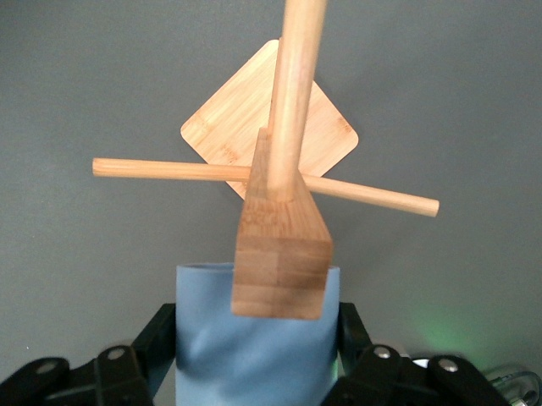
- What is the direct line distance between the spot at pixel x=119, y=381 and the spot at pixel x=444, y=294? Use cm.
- about 50.3 cm
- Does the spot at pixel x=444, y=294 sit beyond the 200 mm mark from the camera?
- yes
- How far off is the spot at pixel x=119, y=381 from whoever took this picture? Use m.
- about 0.095 m
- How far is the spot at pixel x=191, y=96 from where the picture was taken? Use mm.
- about 391 mm
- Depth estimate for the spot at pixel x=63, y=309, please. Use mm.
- about 471 mm
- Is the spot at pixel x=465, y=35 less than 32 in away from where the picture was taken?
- yes
